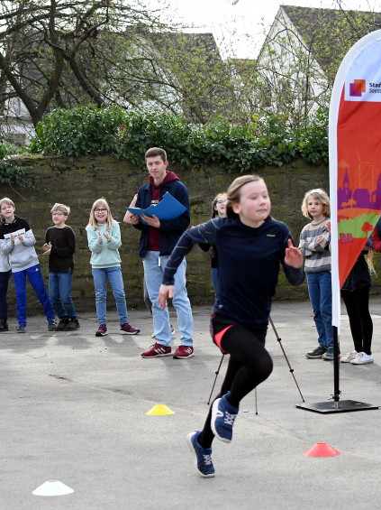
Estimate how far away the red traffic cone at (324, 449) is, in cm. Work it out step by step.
Edges: (303, 452), (340, 453)
True span across the line of sight ≈ 21.1 cm
Span in pixels = √((340 - 303)² + (453 - 452)²) = 37 px
Focal length ≈ 800 px
Depth = focal length · true span / span in pixels = 800 · 21.1 / 37 = 456.2 cm
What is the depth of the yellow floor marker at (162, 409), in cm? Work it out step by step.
Edges: (146, 413), (174, 412)
True span across the line of sight ≈ 20.7 cm
Span in pixels = √((174 - 146)² + (413 - 412)²) = 28 px
Depth = focal length · true span / span in pixels = 800 · 20.7 / 28 = 591.4 cm
